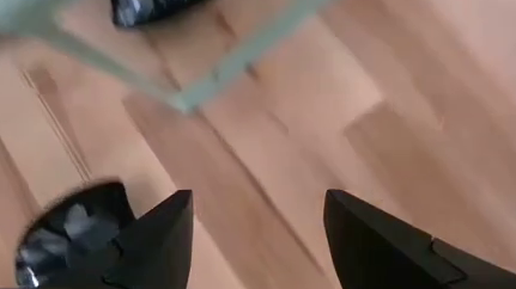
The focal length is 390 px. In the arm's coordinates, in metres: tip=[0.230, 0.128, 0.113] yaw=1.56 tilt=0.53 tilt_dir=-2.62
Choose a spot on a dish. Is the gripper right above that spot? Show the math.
Dish: pixel (71, 235)
Spot straight below the gripper: (307, 188)
Gap right in the image ≈ -0.136 m
Gap up in the image ≈ -0.029 m
Image right, in the arm's axes = (cos(yaw), sin(yaw)) = (cos(1.56), sin(1.56)) = (0.011, 1.000)
Image up, in the arm's axes = (-sin(yaw), cos(yaw)) = (-1.000, 0.011)
Move = gap right × image right + gap up × image up = -0.136 × (0.011, 1.000) + (-0.029) × (-1.000, 0.011) = (0.028, -0.136) m
Target = tip + move = (0.230, 0.128) + (0.028, -0.136) = (0.258, -0.008) m
Distance to move = √(0.028² + (-0.136)²) = 0.139 m
Lined up (within 0.02 m)? 0.139 ≥ 0.02, so no
